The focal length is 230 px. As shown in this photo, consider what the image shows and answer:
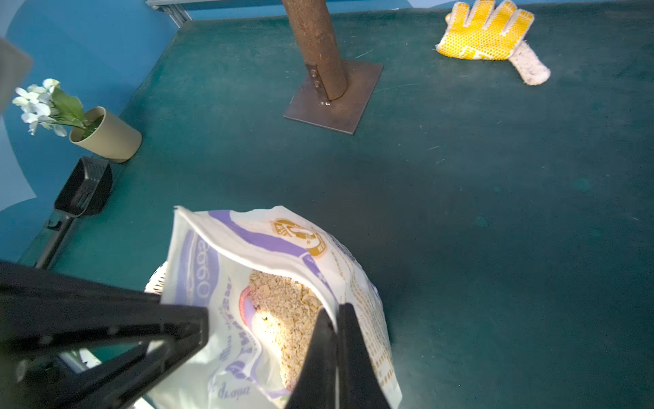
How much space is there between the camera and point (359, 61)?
1.435 feet

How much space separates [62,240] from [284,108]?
0.504 metres

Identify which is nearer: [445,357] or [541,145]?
[445,357]

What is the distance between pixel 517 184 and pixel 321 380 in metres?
0.341

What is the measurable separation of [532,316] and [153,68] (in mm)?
903

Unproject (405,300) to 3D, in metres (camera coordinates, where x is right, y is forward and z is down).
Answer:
(0.094, 0.273, 0.115)

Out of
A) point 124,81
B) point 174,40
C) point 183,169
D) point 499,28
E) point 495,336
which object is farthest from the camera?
point 174,40

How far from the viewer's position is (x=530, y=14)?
367mm

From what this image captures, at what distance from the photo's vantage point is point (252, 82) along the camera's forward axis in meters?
0.495

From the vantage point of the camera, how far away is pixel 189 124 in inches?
19.50

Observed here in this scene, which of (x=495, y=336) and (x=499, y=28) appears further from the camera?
(x=499, y=28)

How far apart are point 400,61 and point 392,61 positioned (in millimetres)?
14

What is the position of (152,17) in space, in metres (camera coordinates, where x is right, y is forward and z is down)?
(-0.464, 0.610, -0.444)

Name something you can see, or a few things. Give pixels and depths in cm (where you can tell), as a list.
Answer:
- black scoop (84, 187): 47.9 cm
- bag (194, 273)

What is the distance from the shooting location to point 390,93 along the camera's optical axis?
393 mm

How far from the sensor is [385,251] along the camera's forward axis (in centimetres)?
29.9

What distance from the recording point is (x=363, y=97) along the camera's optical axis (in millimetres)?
402

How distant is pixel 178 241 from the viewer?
3.88 inches
